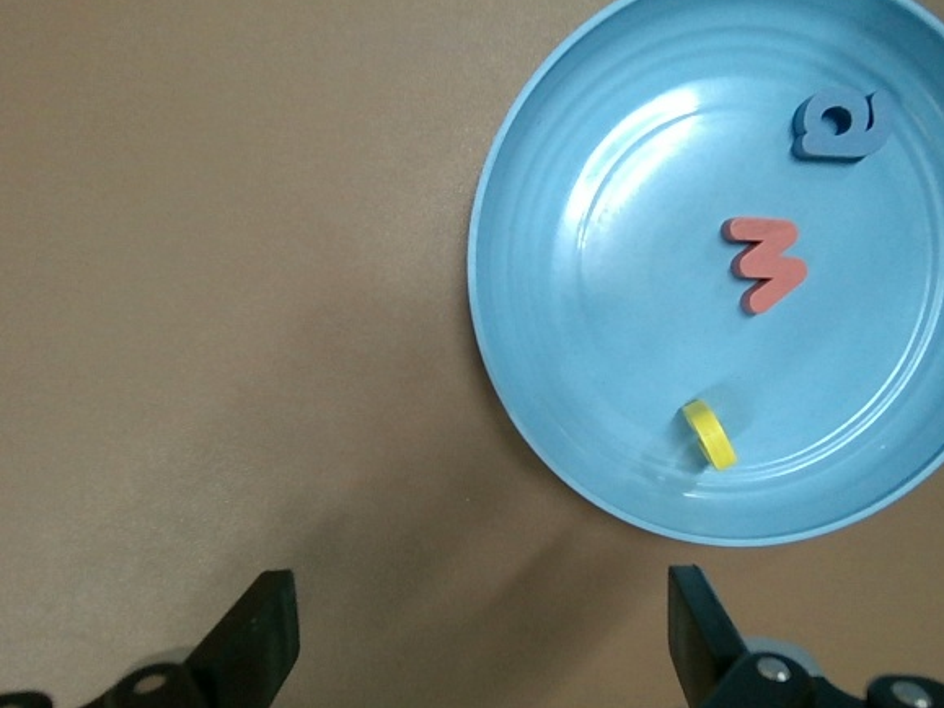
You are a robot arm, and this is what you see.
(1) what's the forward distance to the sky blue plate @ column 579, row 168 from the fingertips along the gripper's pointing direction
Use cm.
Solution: 7.7cm along the approach axis.
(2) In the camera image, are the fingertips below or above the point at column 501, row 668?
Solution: In the camera image, the fingertips are above the point at column 501, row 668.
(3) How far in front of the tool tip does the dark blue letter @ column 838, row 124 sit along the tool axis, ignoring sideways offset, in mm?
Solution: The dark blue letter @ column 838, row 124 is 81mm ahead.
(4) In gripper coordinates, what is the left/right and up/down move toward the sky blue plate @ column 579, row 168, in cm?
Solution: Move 3.1cm right and 11.6cm up.
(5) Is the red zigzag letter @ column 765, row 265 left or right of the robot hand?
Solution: From what I can see, right.
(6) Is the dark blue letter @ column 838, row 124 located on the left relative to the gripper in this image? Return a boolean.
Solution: False
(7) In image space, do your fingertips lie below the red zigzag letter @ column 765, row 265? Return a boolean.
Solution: True.
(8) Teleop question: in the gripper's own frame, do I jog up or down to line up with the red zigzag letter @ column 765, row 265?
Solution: Move the gripper up.
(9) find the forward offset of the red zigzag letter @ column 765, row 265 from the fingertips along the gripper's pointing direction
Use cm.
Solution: It's 7.4cm.
